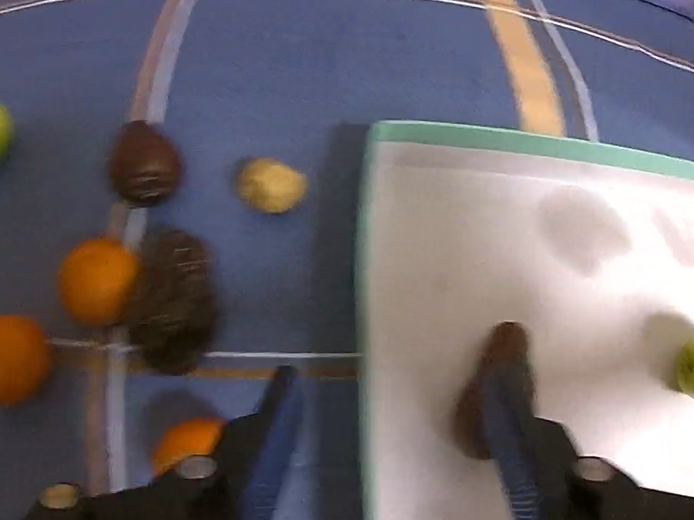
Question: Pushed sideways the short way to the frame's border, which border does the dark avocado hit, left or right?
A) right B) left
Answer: B) left

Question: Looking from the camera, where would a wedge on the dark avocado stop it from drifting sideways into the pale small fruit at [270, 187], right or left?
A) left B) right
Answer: B) right

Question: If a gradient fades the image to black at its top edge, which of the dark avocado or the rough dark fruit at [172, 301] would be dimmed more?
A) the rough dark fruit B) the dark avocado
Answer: B) the dark avocado

